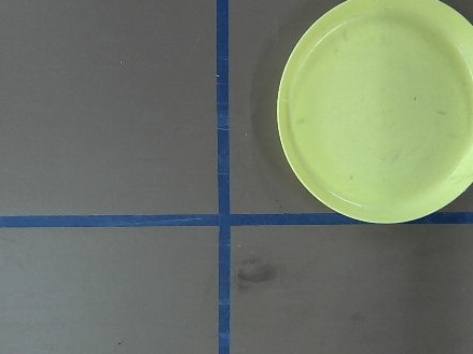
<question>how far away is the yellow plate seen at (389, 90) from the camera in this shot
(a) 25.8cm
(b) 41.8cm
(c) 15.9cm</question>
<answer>(b)</answer>
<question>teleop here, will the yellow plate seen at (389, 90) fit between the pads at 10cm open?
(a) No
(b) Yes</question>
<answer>(a)</answer>
